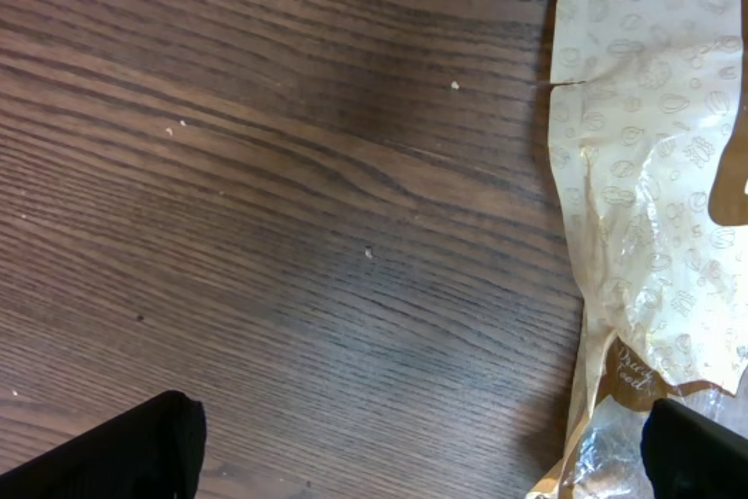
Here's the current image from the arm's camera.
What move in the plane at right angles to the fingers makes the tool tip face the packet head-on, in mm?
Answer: right 72 millimetres and up 58 millimetres
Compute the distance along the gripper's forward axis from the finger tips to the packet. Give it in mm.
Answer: about 46 millimetres
